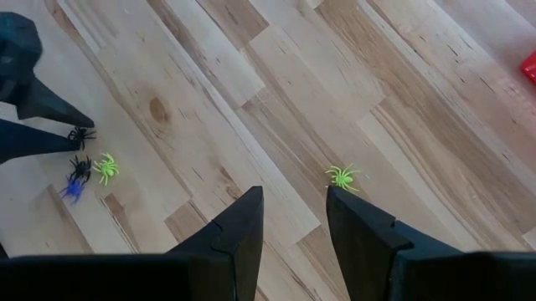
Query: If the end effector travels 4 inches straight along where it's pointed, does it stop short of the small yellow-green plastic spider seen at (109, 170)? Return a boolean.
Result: True
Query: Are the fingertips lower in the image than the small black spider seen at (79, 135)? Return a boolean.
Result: True.
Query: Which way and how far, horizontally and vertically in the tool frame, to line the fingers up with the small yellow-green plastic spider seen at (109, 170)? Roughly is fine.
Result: It's 8 inches to the left and 3 inches down in the gripper's frame.
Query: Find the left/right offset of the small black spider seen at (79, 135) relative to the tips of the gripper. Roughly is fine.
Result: 9 inches to the left, more or less.
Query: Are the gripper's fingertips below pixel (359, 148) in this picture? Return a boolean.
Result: True.
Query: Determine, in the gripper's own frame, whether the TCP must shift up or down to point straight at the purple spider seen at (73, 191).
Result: For pointing at the purple spider seen at (73, 191), the required vertical shift in the gripper's frame is down.
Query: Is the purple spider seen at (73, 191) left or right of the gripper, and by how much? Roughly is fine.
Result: That's 9 inches to the left.
